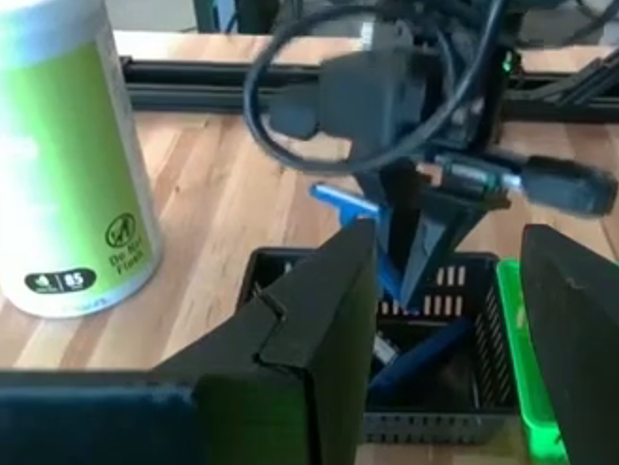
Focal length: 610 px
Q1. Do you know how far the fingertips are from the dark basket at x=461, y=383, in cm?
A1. about 29.1 cm

